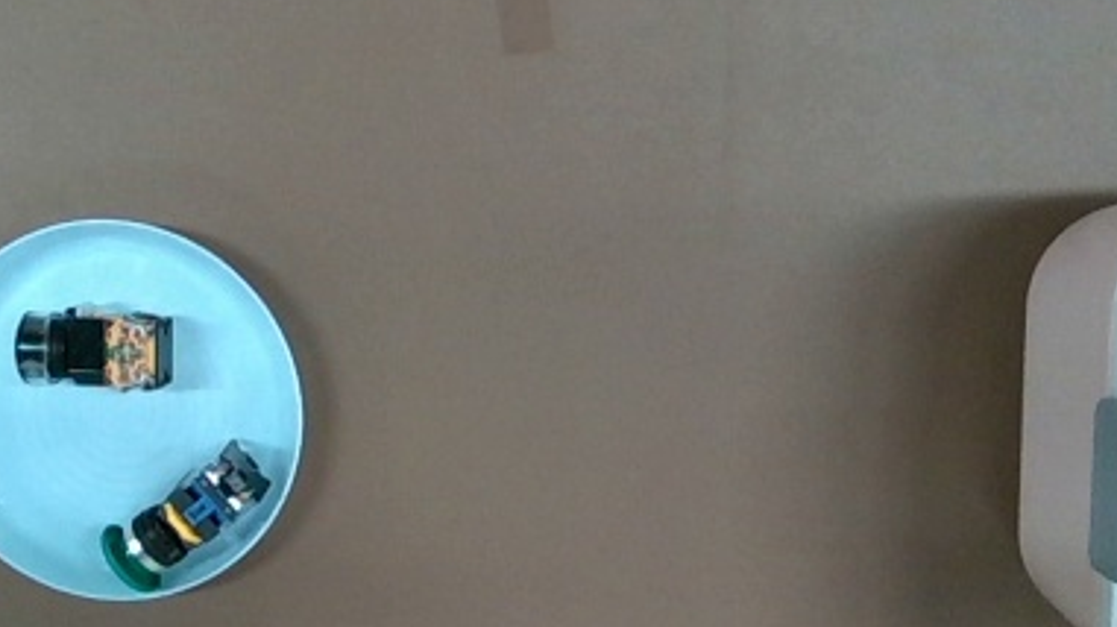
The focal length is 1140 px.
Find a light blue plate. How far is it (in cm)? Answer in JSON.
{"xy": [39, 464], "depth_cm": 56.3}
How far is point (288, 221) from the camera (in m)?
0.539
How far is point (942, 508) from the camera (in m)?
0.544
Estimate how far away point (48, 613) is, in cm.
57.5
